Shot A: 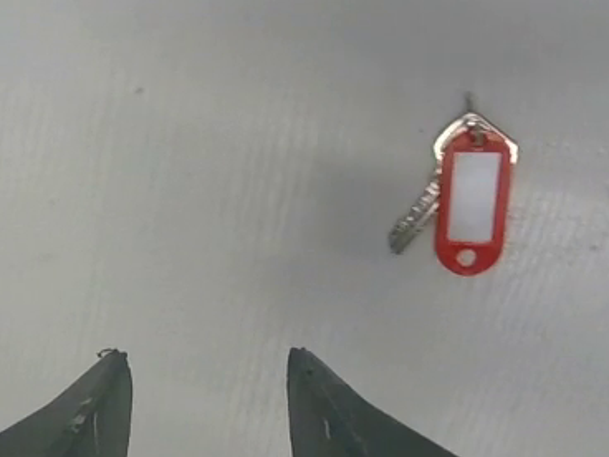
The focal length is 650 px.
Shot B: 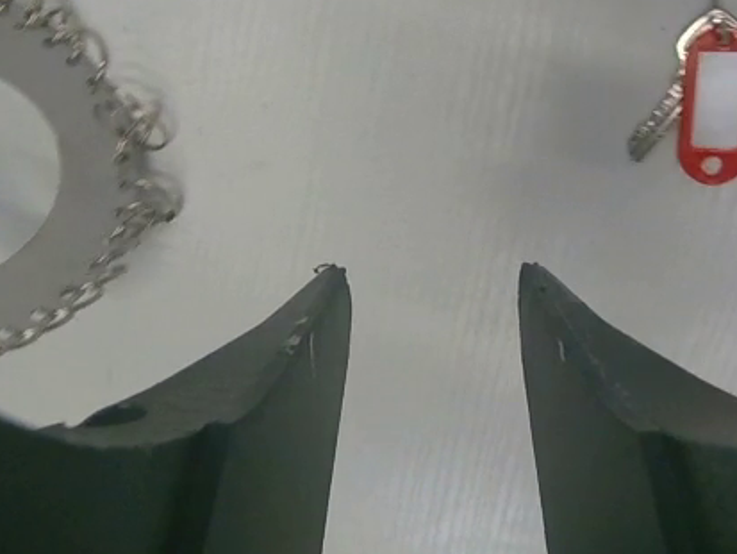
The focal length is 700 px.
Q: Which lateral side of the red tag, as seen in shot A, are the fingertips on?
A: left
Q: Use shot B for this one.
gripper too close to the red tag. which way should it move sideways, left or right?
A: left
